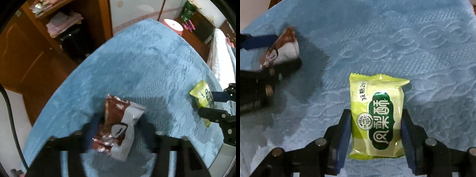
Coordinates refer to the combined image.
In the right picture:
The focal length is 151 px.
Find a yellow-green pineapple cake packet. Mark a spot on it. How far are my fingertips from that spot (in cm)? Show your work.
Where the fingertips would meet: at (375, 115), depth ≈ 12.9 cm
Yellow-green pineapple cake packet: at (378, 115), depth ≈ 10.7 cm
Ahead = object depth − fingertip depth = 10.7 − 12.9 = -2.2 cm
Right of the fingertips ≈ 0.2 cm
Down from the fingertips ≈ -0.6 cm
Total distance = √(ahead² + right² + down²) = √((-2.2)² + 0.2² + (-0.6)²) = 2.3 cm
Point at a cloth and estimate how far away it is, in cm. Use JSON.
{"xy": [399, 15], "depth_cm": 14.8}
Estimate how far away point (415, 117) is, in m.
0.129
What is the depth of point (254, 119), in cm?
17.1
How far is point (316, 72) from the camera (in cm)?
15.7
